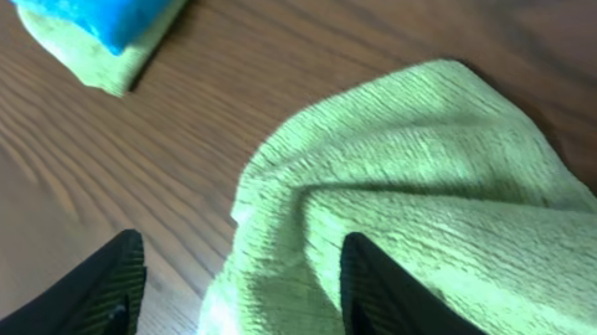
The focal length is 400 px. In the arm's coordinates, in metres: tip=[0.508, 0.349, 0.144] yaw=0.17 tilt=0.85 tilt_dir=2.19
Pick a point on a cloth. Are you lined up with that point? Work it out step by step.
Cloth: pixel (412, 161)
Going straight down, the gripper lands at: (357, 254)
Gap right in the image: about 0.036 m
Gap up in the image: about 0.042 m
Image right, in the arm's axes = (cos(yaw), sin(yaw)) = (cos(0.17), sin(0.17)) = (0.986, 0.169)
Image up, in the arm's axes = (-sin(yaw), cos(yaw)) = (-0.169, 0.986)
Move = gap right * image right + gap up * image up = 0.036 * (0.986, 0.169) + 0.042 * (-0.169, 0.986) = (0.028, 0.047) m
Goal = tip + move = (0.508, 0.349) + (0.028, 0.047) = (0.536, 0.396) m
Distance to move = sqrt(0.028^2 + 0.047^2) = 0.055 m
Lined up (within 0.02 m)? 0.055 >= 0.02, so no
